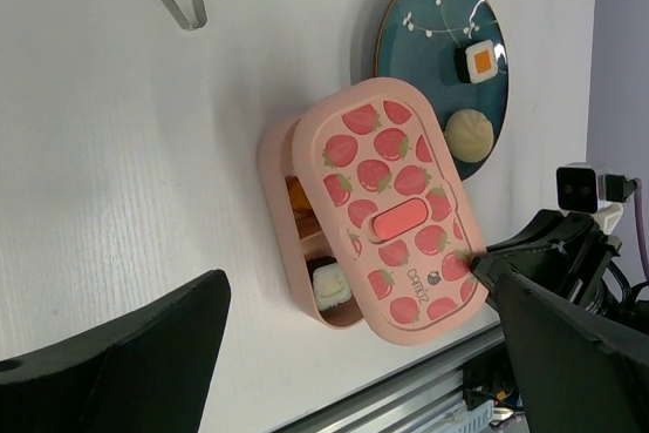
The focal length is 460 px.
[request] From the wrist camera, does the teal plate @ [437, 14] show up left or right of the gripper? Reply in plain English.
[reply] Right.
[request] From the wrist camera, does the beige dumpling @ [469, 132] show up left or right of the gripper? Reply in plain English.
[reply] Right.
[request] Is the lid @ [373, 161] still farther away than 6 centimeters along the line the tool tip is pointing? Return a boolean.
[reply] True
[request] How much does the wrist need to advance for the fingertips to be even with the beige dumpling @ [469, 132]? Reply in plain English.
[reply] Estimated 30.6 centimeters.
